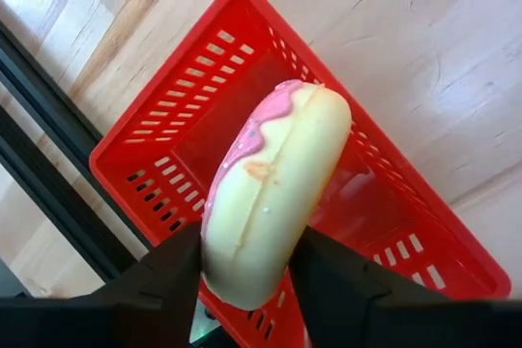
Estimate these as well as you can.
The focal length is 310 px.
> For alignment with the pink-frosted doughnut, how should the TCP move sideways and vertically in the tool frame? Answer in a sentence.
In the wrist camera view, aligning the jaws with the pink-frosted doughnut takes a move of 0.2 inches to the right and 1.1 inches up.
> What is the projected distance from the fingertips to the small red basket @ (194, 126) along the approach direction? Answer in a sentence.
The approach-axis offset between the TCP and the small red basket is 3.7 inches.
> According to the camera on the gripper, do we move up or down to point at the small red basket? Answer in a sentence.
In the gripper's camera frame, the direction toward the small red basket is up.
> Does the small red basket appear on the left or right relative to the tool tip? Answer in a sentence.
In this image, the small red basket sits on the gripper's left.
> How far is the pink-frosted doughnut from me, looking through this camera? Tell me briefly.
The pink-frosted doughnut sits 3.1 inches from the camera.
